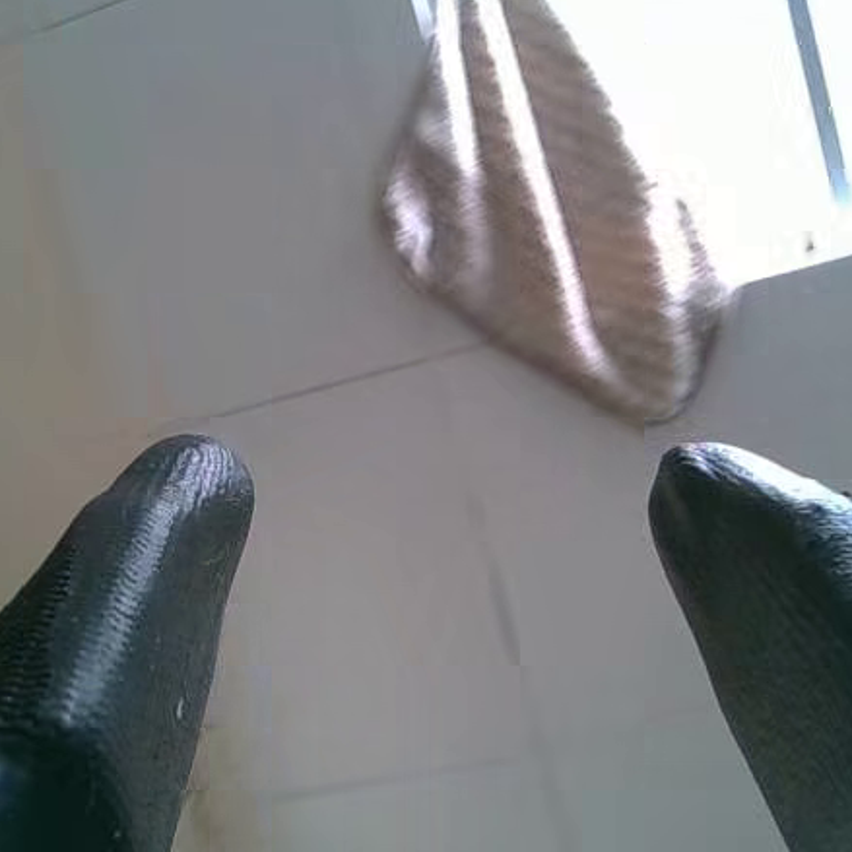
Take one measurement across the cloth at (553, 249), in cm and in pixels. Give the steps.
Real size ~ 23.2 cm
Edge pixels: (431, 61), (663, 418)
Apparent size = sqrt((663 - 431)**2 + (418 - 61)**2) = 426 px
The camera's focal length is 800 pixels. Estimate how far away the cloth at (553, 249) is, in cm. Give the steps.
Depth = focal length * real size / apparent size = 800 * 23.2 / 426 = 43.6 cm
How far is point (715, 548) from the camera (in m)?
0.087
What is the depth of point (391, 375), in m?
0.460
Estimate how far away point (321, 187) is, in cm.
44.8
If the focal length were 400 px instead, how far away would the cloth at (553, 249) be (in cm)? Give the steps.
Depth = focal length * real size / apparent size = 400 * 23.2 / 426 = 21.8 cm
